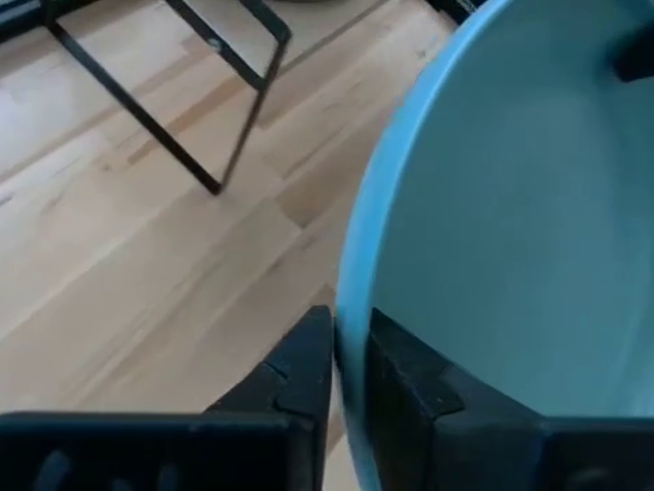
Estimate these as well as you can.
Q: For this image, determine the depth of the point at (x=8, y=161). No need to be exact.
A: 0.32 meters.
Q: How far does the point at (x=389, y=311) lie from the point of view of this shot? No need to be exact.
A: 0.12 meters.
Q: Need to know if the point at (x=389, y=277) is further from the camera than the point at (x=398, y=446).
A: Yes.
Q: Estimate the camera's range to the point at (x=574, y=221). No need to be exact.
A: 0.17 meters.
Q: Estimate how far from the lens the point at (x=468, y=251) is. No need to be exact.
A: 0.14 meters.
Q: How far off is the point at (x=534, y=156) from whoever took this picture? No need to be exact.
A: 0.15 meters.
